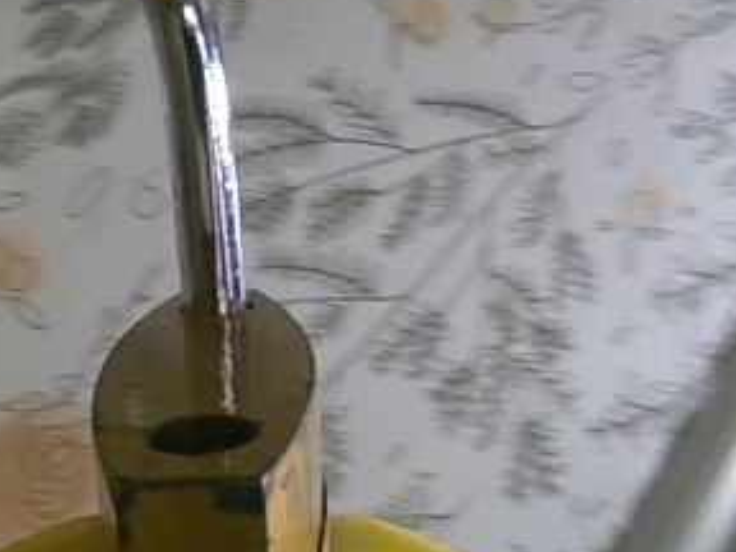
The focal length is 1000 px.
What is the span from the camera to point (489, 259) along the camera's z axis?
21.7 cm

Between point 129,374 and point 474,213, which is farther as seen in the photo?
point 474,213

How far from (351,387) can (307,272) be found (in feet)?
0.08

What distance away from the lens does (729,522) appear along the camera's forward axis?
24.0cm

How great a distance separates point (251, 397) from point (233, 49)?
13.2 cm

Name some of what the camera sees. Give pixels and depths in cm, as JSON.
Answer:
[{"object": "brass-gold padlock", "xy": [205, 489], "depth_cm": 6.2}]

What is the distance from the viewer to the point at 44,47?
180 millimetres

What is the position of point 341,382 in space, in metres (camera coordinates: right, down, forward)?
(-0.006, 0.021, 0.205)

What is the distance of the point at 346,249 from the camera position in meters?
0.20

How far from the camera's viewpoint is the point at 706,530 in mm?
238

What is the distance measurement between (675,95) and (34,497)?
0.534 ft

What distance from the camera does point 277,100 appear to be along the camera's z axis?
0.20m

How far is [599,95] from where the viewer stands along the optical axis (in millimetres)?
226

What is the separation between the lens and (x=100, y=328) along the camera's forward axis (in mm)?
186

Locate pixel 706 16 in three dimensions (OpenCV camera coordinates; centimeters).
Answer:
(7.6, -6.0, 23.7)

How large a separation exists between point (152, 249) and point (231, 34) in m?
0.05

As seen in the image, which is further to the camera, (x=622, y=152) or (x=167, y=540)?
(x=622, y=152)
